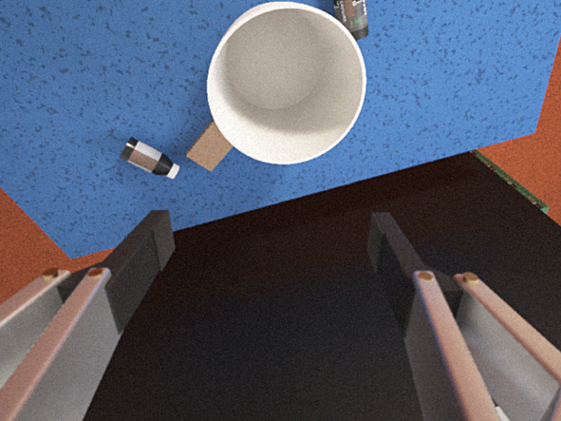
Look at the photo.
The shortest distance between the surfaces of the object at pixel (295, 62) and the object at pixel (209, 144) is 51 millimeters.
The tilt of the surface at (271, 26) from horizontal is 0 degrees.
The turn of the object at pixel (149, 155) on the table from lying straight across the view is 38 degrees.
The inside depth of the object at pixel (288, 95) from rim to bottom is 177 millimeters.
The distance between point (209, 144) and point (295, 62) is 229 millimeters.
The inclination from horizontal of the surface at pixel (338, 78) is 84 degrees.
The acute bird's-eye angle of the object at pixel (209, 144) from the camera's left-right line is 48 degrees.
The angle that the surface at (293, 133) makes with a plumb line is 5 degrees.
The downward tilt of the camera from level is 51 degrees.
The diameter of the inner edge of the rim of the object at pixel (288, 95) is 208 millimeters.
